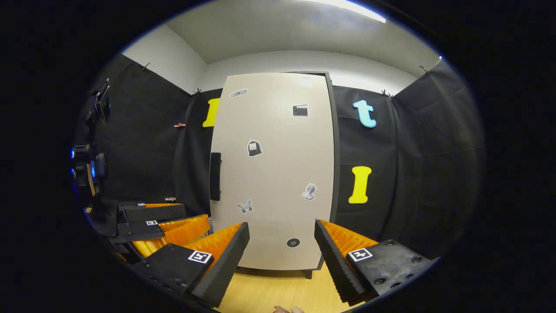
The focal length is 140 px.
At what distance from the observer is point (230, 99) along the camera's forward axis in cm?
43.4

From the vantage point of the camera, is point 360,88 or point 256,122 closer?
point 256,122

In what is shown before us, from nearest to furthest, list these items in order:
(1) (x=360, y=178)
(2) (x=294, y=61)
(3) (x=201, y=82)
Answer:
(1) (x=360, y=178)
(2) (x=294, y=61)
(3) (x=201, y=82)

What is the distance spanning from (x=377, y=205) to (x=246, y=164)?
973 mm

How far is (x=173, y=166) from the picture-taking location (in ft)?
2.997

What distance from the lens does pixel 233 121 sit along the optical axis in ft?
1.390

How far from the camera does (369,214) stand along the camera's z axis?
79.0 cm

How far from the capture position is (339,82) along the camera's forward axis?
0.996 m

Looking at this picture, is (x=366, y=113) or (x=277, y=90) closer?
(x=277, y=90)

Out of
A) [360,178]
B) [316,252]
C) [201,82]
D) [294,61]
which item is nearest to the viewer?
[316,252]

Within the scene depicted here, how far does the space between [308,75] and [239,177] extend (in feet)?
1.458

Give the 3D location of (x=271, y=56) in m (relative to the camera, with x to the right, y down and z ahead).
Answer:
(-0.090, -1.389, 1.215)

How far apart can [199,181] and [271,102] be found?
0.897 meters

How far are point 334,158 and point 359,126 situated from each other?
741 millimetres

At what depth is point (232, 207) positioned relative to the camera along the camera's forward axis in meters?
0.399

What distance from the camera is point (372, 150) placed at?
2.755 ft

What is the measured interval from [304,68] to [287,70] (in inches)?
6.97

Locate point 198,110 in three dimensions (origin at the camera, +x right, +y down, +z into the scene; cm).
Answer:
(-70.8, -49.4, 100.4)

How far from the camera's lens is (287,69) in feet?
3.737

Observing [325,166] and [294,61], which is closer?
[325,166]

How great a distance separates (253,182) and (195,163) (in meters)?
0.812

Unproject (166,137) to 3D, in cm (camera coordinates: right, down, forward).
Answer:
(-90.1, -20.6, 83.1)

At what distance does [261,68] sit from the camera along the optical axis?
1209 millimetres
